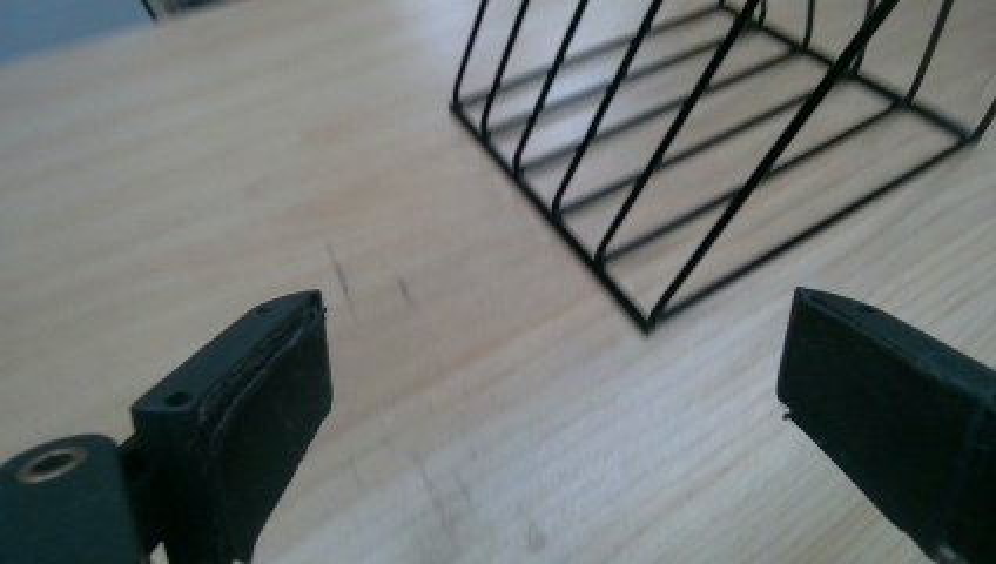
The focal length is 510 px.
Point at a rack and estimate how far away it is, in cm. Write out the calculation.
Position in the image: (665, 210)
Edges: (499, 165), (931, 165)
Size in pixels = 931 - 499 = 432 px
Real size ≈ 19.2 cm
Depth = focal length * real size / size in pixels = 510 * 19.2 / 432 = 22.7 cm
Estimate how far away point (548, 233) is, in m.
0.215
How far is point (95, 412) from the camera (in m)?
0.178
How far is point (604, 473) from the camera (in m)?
0.156
